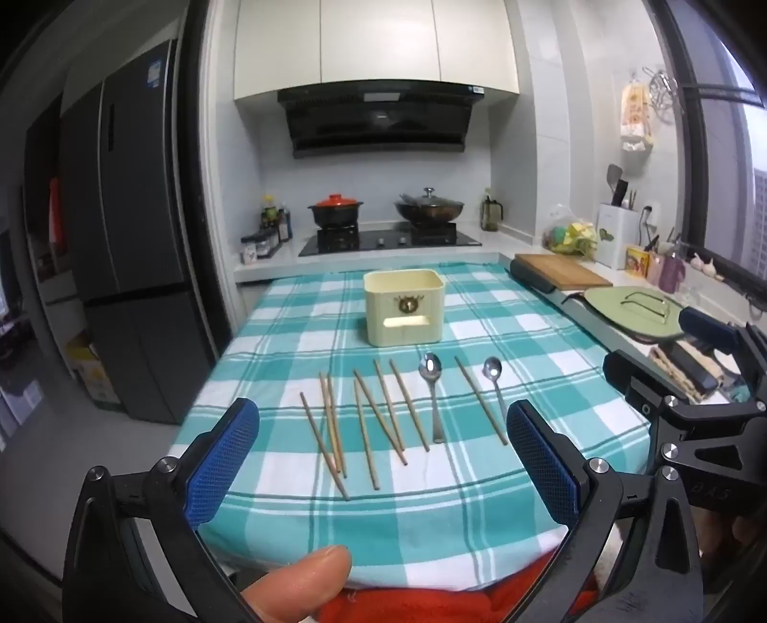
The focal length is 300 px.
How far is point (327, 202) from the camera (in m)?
1.215
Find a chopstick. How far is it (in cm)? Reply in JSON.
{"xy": [470, 379], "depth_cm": 50.2}
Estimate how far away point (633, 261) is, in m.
0.805
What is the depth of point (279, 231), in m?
1.390
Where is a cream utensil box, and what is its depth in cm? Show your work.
Pixel: (403, 301)
Endpoints: (365, 309), (443, 305)
Apparent span = sqrt((443 - 365)**2 + (309 - 305)**2) = 78 px
Actual span ~ 15.6 cm
Distance from the camera = focal length * actual span / apparent span = 300 * 15.6 / 78 = 60.0 cm
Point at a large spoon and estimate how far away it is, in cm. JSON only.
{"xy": [430, 366], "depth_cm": 51.9}
